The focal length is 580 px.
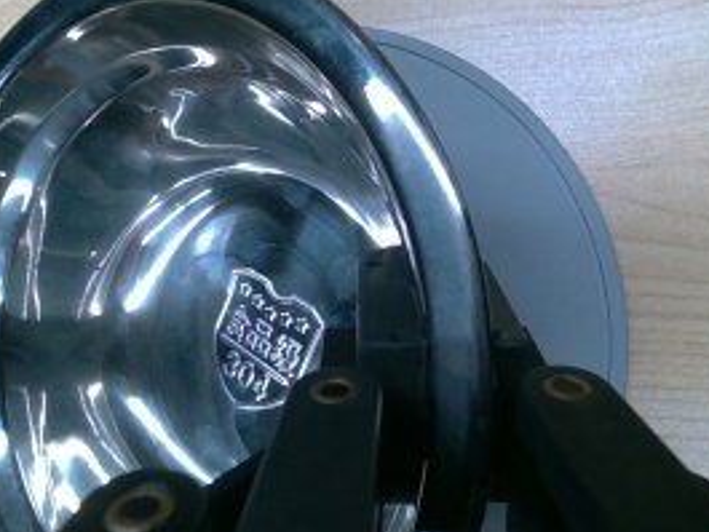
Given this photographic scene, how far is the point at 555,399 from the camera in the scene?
0.068 m

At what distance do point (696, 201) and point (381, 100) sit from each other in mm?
92

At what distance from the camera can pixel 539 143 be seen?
13.3cm

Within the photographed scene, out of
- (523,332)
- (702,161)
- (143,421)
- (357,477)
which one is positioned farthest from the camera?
(143,421)

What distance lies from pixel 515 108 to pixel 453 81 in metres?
0.017

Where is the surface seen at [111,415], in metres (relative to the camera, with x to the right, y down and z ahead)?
(-0.063, 0.039, 0.153)

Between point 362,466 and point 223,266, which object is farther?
point 223,266

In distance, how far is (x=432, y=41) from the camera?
0.488ft

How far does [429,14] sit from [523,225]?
0.062m

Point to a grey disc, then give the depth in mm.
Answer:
(555, 241), 130 mm

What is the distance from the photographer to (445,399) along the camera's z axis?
0.073m

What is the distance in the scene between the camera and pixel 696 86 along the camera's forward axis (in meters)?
0.130

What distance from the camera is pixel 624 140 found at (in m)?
0.134

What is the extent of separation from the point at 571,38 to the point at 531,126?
0.027 meters

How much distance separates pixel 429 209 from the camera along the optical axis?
0.073 metres

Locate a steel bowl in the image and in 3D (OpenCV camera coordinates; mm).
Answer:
[153, 255], at (-52, -3, 152)

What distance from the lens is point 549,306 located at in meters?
0.128

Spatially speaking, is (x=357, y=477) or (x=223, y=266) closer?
(x=357, y=477)

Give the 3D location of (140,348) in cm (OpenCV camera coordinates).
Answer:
(-5.6, 2.2, 15.3)
